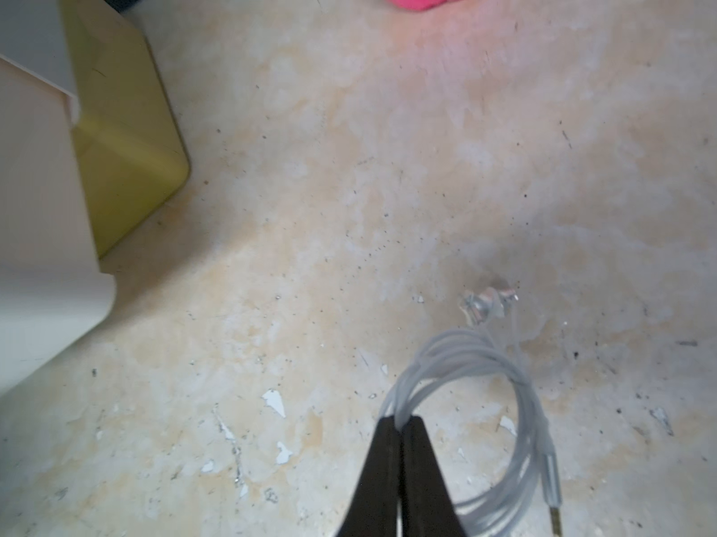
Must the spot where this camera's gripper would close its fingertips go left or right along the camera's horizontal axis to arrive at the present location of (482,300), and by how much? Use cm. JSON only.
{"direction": "right", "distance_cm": 5.9}

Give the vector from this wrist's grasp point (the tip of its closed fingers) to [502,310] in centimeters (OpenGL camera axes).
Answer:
(6.8, 2.7, -6.2)

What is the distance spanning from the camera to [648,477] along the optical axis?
0.399 ft

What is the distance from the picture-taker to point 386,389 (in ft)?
0.58

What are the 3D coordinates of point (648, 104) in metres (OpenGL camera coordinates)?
(0.158, 0.083, -0.145)

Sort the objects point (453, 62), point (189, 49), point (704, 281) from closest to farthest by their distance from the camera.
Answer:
point (704, 281)
point (453, 62)
point (189, 49)

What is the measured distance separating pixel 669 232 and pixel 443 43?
17.5cm

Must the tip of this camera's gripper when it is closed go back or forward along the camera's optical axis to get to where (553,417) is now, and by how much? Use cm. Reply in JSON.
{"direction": "forward", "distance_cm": 4.5}

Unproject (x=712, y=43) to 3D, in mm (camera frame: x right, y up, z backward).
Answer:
(189, 113, -137)

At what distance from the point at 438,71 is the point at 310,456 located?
0.25 meters

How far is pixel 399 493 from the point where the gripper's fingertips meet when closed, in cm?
2.3

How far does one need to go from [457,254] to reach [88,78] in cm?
27.0

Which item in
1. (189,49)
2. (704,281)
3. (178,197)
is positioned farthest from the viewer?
(189,49)

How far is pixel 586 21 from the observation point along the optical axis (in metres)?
0.17

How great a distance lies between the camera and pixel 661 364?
125 millimetres

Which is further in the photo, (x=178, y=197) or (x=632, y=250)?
(x=178, y=197)

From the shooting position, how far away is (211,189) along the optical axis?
0.26 metres

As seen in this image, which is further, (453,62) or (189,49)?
(189,49)

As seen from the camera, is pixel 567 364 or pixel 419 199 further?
pixel 419 199

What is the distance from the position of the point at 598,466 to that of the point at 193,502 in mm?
243

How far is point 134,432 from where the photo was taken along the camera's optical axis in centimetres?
24.9

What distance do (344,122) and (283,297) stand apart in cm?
12.7

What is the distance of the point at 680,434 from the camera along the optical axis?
0.390 feet

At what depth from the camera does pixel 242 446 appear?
21.0 cm

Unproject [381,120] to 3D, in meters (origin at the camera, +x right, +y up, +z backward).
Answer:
(0.018, 0.098, -0.210)

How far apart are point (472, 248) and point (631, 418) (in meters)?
0.11

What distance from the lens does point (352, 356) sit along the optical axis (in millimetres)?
189
